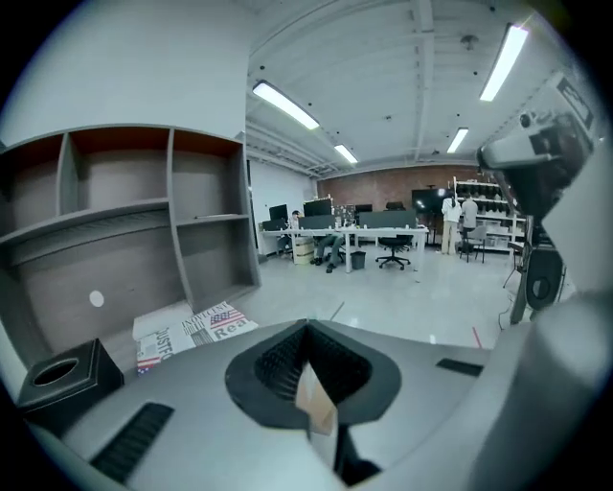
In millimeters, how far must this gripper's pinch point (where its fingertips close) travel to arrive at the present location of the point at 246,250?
479

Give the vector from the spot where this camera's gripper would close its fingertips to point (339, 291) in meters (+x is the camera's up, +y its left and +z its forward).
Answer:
(-0.564, -0.471, 1.830)

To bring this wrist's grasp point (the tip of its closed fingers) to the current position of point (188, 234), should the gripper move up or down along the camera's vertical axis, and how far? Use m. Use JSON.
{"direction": "up", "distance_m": 0.096}

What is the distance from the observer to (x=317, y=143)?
125.66 inches

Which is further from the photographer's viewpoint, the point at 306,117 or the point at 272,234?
the point at 272,234

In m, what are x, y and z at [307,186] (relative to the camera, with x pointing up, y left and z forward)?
(2.385, -0.105, 5.443)

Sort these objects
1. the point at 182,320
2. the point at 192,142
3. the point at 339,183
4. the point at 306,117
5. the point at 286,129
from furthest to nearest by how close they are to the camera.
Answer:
the point at 339,183
the point at 286,129
the point at 306,117
the point at 192,142
the point at 182,320

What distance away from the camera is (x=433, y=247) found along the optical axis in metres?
3.451

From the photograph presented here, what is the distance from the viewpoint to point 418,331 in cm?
101.2

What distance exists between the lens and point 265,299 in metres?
0.452

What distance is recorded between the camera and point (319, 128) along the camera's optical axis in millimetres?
2516

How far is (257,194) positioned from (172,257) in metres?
3.706

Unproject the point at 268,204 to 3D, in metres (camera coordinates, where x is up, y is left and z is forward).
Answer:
(1.219, 1.057, 4.012)

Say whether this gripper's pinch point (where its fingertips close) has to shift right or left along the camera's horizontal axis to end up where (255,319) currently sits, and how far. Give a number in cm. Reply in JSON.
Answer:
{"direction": "left", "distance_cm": 14.0}

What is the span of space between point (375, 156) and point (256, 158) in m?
3.685

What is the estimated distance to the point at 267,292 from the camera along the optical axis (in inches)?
19.87

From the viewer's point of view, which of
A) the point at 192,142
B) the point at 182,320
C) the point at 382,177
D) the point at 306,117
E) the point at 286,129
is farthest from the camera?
the point at 382,177

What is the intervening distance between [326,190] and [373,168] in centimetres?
189.5

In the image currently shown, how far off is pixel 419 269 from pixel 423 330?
1.115 metres

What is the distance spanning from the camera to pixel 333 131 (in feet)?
8.847

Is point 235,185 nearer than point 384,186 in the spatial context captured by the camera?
Yes

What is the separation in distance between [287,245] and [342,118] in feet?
10.556

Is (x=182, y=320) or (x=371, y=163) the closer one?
(x=182, y=320)

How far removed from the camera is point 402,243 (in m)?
2.301

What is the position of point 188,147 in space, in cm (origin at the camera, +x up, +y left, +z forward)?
(33.9, 39.7, 35.0)

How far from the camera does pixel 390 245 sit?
8.032 ft

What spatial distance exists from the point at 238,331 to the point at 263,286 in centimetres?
30.1
